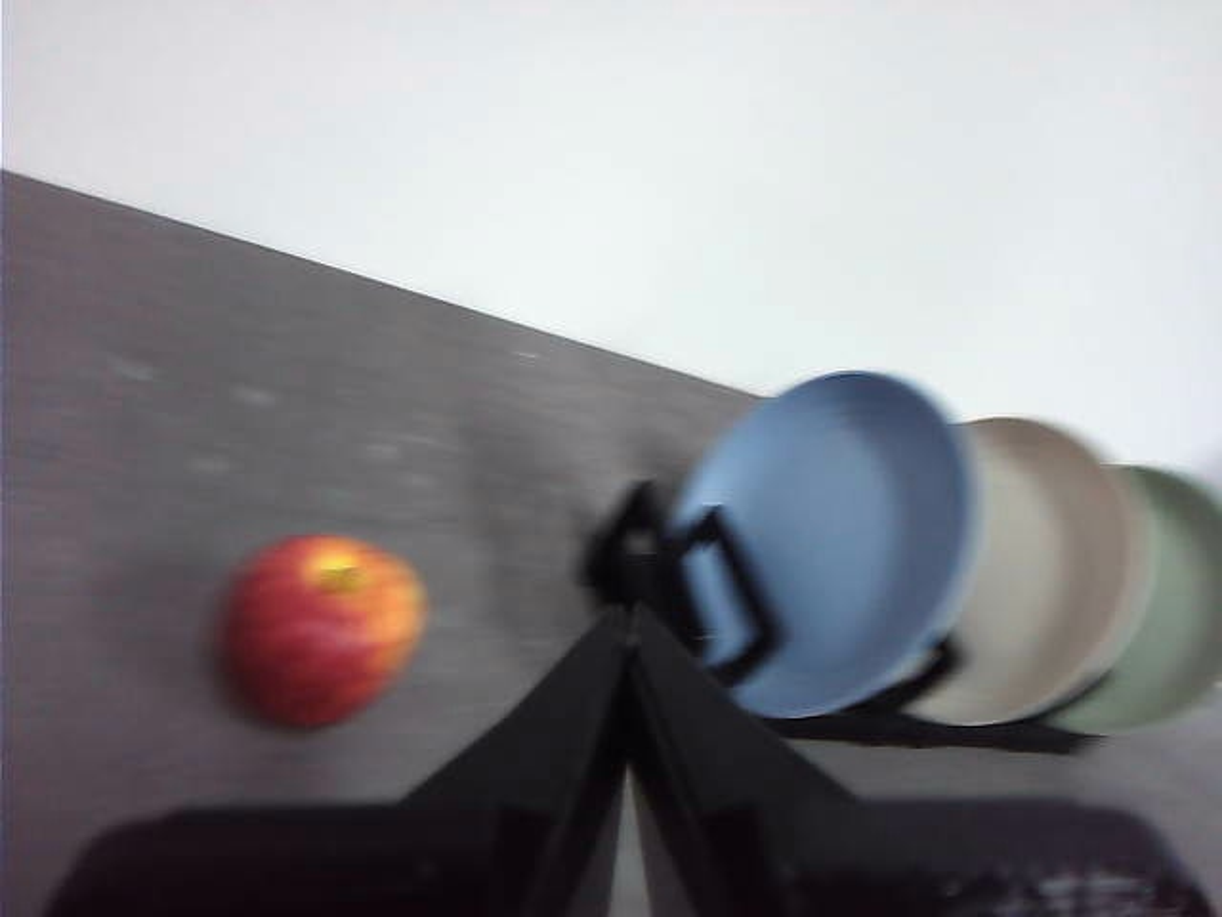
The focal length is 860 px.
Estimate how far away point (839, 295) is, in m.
0.830
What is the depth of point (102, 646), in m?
0.360
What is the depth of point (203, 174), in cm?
61.9
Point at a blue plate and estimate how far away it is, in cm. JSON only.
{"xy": [833, 535], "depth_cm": 50.7}
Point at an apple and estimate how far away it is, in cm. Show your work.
Location: (319, 625)
Opposite edges: (228, 593), (401, 670)
Apparent size = √((401 - 228)² + (670 - 593)²) = 189 px
True size ≈ 7.8 cm
Distance = focal length · true size / apparent size = 860 · 7.8 / 189 = 35.5 cm
